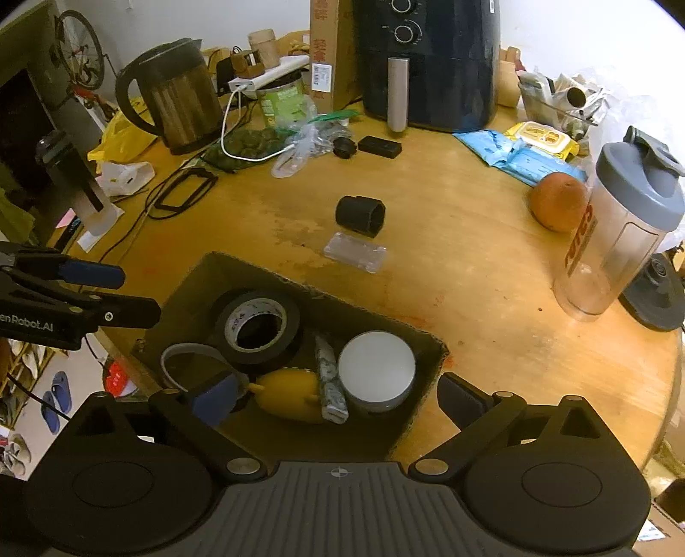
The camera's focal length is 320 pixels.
the black cylindrical cap at [362, 215] width, estimated:
58 mm.
the black air fryer at [427, 57] to the black cylindrical cap at [362, 215] dist:
320 mm.
